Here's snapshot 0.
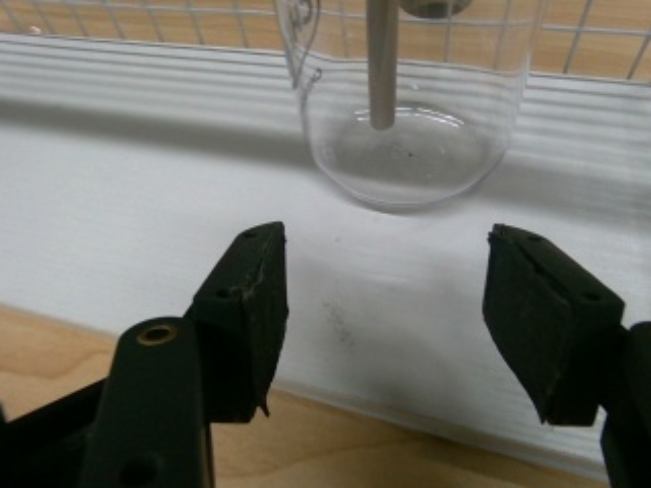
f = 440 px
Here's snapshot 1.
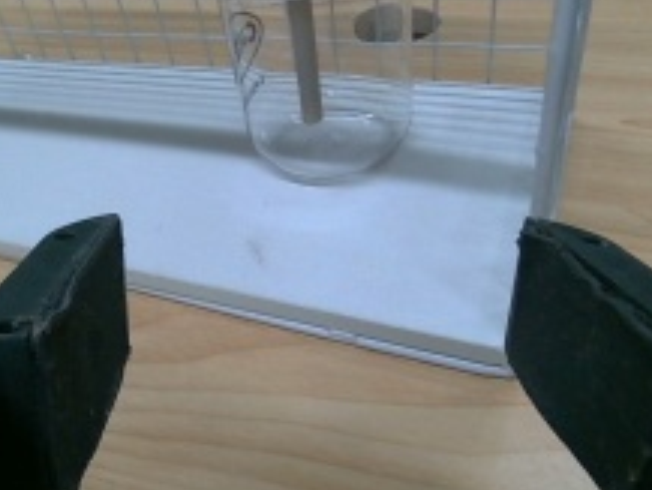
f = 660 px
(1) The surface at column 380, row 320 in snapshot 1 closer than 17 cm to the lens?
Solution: Nope
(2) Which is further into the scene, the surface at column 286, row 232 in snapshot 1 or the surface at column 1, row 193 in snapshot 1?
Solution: The surface at column 1, row 193 in snapshot 1
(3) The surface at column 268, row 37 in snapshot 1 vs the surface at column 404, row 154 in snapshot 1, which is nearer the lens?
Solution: The surface at column 268, row 37 in snapshot 1
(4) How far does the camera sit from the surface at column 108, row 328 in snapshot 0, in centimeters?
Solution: Roughly 14.2 cm
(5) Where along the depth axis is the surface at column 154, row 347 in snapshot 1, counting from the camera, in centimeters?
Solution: Roughly 24.3 cm
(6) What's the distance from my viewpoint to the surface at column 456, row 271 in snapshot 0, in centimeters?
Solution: Roughly 13.5 cm
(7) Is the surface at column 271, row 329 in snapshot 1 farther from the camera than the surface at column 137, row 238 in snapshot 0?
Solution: Yep
